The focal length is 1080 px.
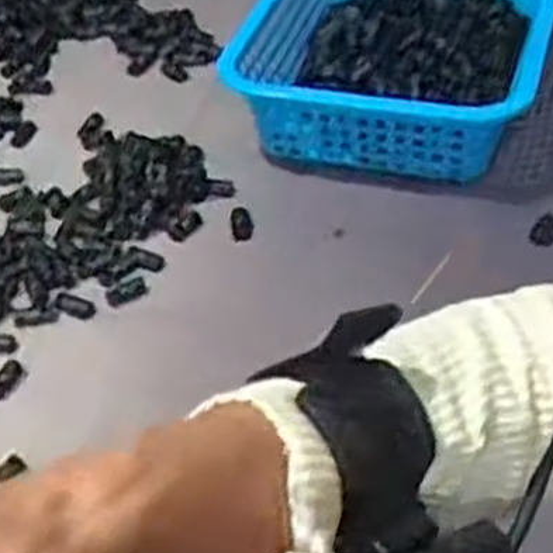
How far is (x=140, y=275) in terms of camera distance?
726mm

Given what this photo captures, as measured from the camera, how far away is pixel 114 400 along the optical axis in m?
0.639

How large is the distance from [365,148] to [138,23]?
288 millimetres

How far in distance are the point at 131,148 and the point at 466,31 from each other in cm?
27.3

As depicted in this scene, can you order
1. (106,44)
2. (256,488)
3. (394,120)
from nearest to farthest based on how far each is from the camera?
(256,488) → (394,120) → (106,44)

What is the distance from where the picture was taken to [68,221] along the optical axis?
77.4 cm

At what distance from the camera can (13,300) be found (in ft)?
2.333

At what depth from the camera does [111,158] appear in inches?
31.80

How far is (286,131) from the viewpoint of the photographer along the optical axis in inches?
31.33

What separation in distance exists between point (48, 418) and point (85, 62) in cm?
41.1

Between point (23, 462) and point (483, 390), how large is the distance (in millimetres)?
350

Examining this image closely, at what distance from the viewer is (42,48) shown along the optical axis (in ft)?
3.170

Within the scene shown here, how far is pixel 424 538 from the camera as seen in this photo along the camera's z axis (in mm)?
305

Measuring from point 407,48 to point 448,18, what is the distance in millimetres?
40

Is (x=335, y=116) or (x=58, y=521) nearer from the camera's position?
(x=58, y=521)

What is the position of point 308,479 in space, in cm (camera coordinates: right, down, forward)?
(0.8, 5.1, 27.2)

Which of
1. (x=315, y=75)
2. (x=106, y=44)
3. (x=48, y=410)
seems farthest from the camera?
(x=106, y=44)

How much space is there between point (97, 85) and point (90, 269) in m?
0.234

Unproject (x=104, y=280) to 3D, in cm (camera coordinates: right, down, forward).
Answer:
(-11.7, 0.3, 72.6)

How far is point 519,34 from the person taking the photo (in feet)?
2.796

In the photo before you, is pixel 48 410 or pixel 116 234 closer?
pixel 48 410

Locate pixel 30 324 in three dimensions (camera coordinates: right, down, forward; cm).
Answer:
(-16.1, 3.1, 69.4)

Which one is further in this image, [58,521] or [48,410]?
[48,410]
